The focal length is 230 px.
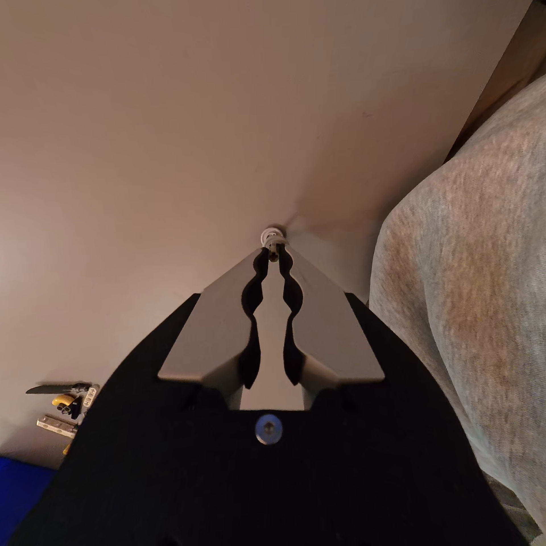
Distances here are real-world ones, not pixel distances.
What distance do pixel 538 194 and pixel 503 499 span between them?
0.25 m

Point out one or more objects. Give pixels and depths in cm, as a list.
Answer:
- grey sleeve [457, 295]: 13.7 cm

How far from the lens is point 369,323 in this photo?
82 millimetres

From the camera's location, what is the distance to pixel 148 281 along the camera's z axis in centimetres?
21.2

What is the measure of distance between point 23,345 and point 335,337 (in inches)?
12.92

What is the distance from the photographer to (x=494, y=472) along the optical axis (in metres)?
0.14

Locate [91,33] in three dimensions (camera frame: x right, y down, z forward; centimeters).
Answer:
(-12.0, -15.7, 15.1)

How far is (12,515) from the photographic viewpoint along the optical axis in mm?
257

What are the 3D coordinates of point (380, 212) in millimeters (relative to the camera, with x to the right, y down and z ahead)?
(89, -50, 188)

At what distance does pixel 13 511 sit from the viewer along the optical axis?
26.0cm

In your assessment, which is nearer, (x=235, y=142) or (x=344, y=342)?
(x=344, y=342)

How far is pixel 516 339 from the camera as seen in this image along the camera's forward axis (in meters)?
0.12

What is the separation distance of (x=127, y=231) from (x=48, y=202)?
0.07 meters

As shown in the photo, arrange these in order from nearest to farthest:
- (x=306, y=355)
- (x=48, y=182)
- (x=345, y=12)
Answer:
(x=306, y=355)
(x=345, y=12)
(x=48, y=182)

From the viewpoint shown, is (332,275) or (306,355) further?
(332,275)

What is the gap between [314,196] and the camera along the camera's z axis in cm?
18.4

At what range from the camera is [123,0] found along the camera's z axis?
145mm

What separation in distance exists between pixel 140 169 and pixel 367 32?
183 mm
